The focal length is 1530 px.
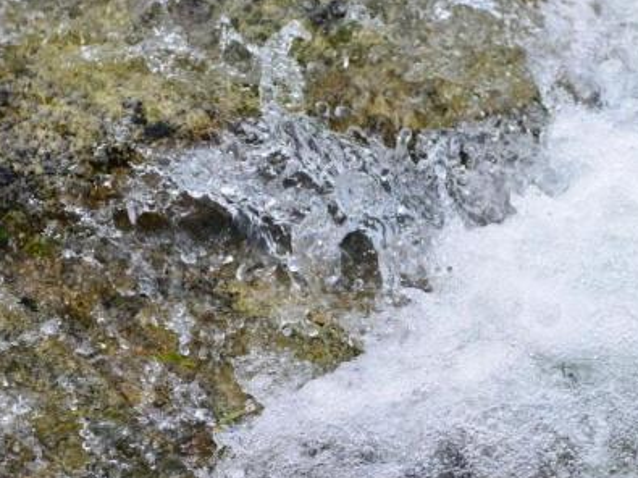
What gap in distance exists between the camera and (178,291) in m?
2.71

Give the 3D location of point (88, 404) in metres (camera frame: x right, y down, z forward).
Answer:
(-0.37, 0.27, 2.54)

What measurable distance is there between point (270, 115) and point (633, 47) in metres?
0.76

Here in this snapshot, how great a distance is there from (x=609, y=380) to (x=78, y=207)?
983 millimetres

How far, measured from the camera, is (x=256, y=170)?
2829 mm

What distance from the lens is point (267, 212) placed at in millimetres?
2801

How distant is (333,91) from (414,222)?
0.99ft

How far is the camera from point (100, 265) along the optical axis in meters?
2.72

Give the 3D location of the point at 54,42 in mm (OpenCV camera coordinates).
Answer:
(-502, -376, 2999)

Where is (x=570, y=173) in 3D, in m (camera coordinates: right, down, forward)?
(0.48, -0.12, 2.89)

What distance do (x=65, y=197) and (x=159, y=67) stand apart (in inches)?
13.1

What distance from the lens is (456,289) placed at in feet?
8.97

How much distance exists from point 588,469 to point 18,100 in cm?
126

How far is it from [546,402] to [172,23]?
42.3 inches

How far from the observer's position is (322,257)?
2775 millimetres

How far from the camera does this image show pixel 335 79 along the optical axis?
2918 millimetres

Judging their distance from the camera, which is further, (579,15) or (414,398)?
(579,15)

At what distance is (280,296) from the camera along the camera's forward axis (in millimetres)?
2721

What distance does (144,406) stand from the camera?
2552 millimetres
